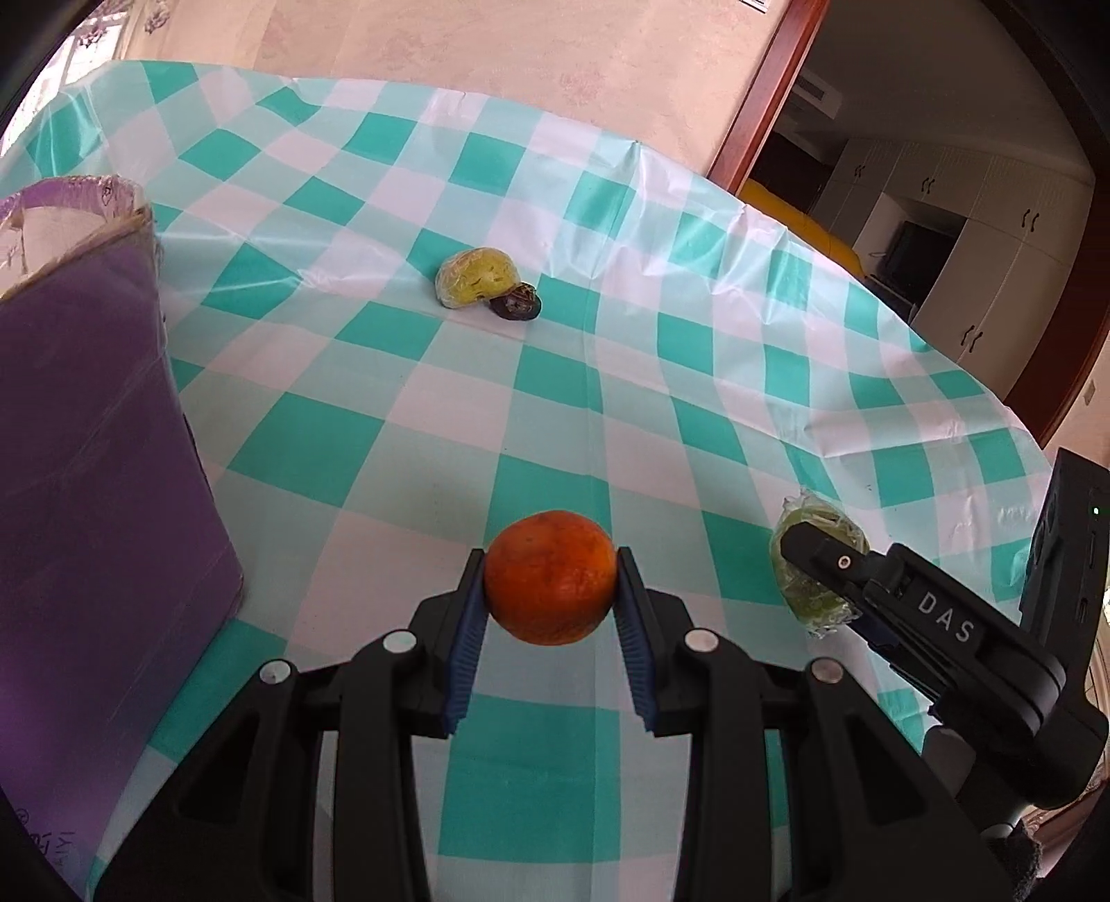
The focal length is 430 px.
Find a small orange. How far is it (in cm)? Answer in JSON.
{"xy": [549, 565], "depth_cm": 10.2}
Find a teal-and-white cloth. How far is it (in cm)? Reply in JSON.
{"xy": [699, 370], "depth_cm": 36.3}
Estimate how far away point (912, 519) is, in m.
0.28
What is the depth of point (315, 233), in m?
0.24
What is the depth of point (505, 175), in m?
0.33
